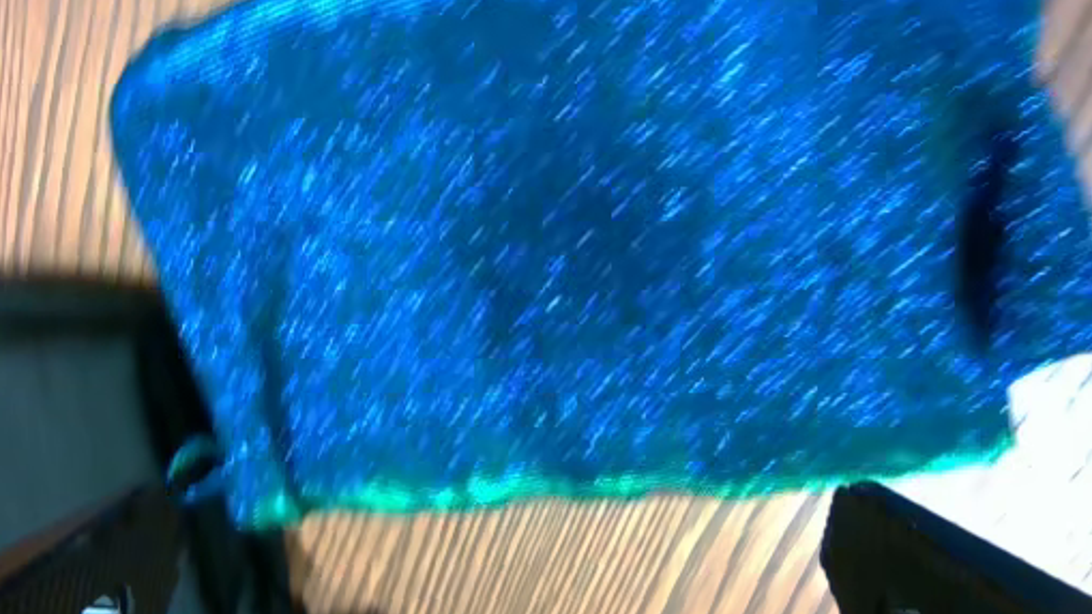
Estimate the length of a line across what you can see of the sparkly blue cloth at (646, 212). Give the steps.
Real span ≈ 25.6 cm
Endpoints: (175, 311), (1061, 125)
Span in the image = √((1061 − 175)² + (311 − 125)²) = 905 px
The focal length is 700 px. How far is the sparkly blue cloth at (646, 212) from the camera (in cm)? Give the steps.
Distance = focal length × real span ÷ span in the image = 700 × 25.6 ÷ 905 = 19.8 cm
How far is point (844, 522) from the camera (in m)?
0.090
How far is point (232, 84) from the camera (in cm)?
22.3
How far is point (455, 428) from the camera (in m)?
0.219
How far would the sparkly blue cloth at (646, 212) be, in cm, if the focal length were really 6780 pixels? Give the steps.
Distance = focal length × real span ÷ span in the image = 6780 × 25.6 ÷ 905 = 191.8 cm
